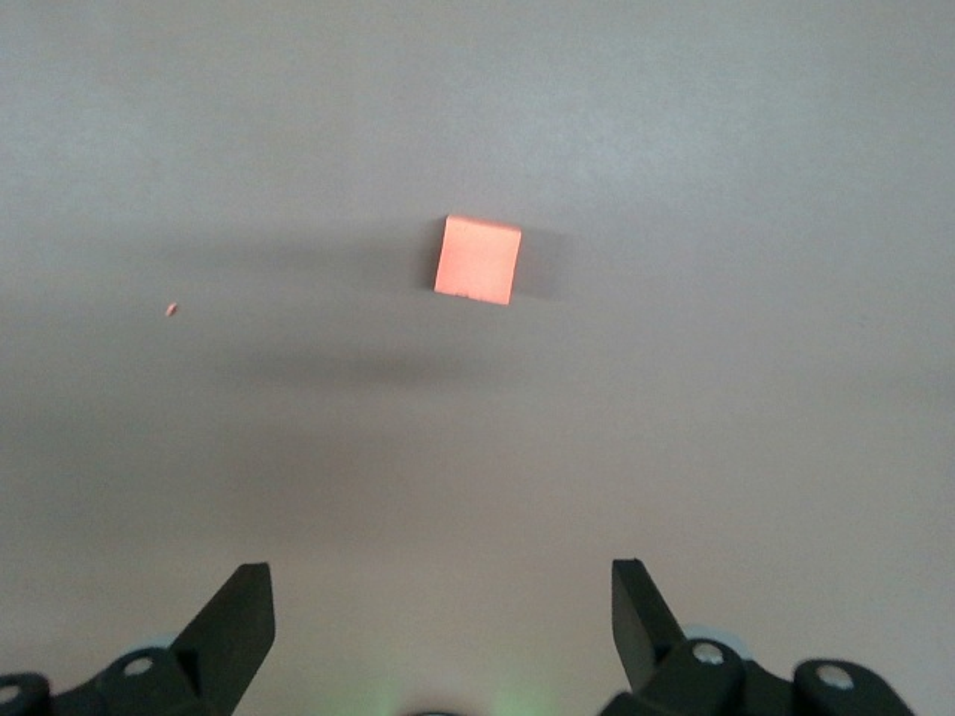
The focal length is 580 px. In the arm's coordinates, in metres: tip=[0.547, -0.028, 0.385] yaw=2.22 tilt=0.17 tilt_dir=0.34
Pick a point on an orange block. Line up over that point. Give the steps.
Orange block: at (478, 258)
Spot straight below the gripper: (486, 310)
Offset right in the picture ~ -0.004 m
Offset up in the picture ~ 0.053 m
Picture right, in the arm's axes = (cos(yaw), sin(yaw)) = (cos(2.22), sin(2.22)) = (-0.605, 0.797)
Picture up, in the arm's axes = (-sin(yaw), cos(yaw)) = (-0.797, -0.605)
Move = offset right * picture right + offset up * picture up = -0.004 * (-0.605, 0.797) + 0.053 * (-0.797, -0.605) = (-0.040, -0.035) m
New position = tip + move = (0.547, -0.028) + (-0.040, -0.035) = (0.507, -0.063) m
Distance to move = sqrt((-0.040)**2 + (-0.035)**2) = 0.053 m
Lined up before the move (within 0.02 m)? 0.053 >= 0.02, so no
